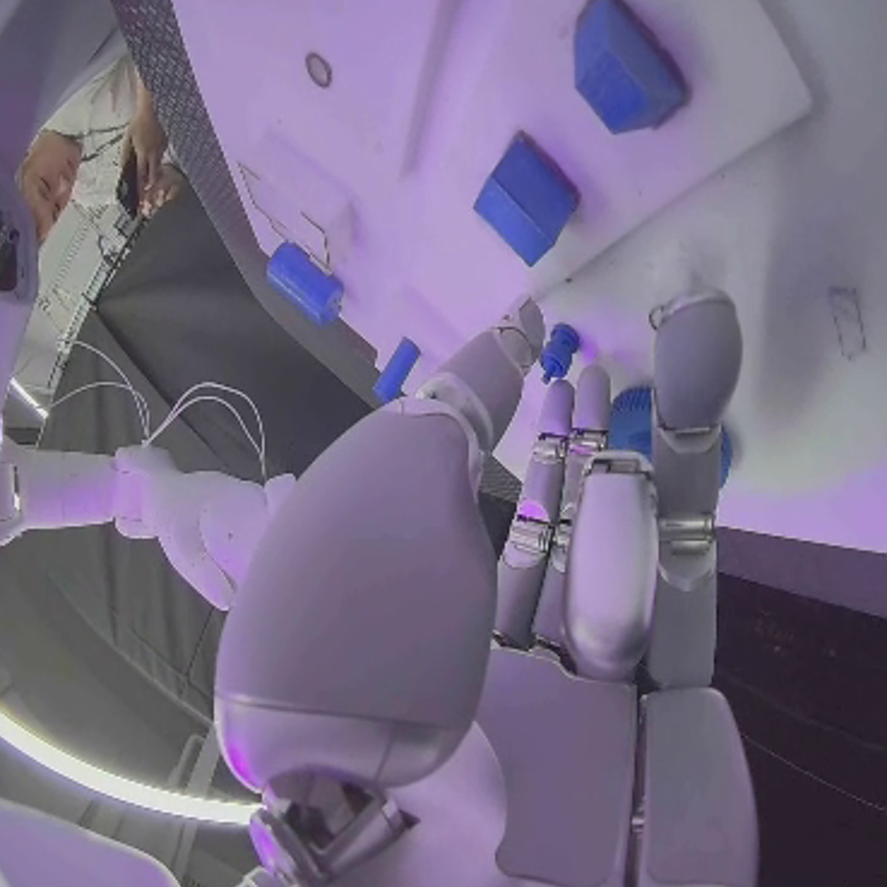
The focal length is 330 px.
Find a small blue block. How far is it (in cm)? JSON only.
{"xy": [525, 200], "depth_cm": 7.0}
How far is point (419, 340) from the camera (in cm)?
21.5
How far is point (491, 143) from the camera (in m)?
0.078
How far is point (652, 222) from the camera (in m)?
0.072
